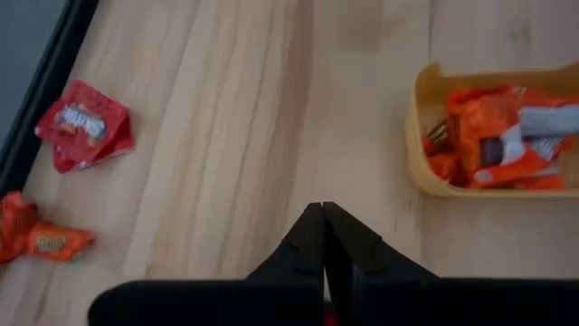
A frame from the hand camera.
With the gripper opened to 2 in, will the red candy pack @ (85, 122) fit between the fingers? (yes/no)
No.
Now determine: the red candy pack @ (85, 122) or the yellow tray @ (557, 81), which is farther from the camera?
Looks like the red candy pack.
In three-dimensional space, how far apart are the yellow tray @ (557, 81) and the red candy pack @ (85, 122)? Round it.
That's roughly 42 cm.
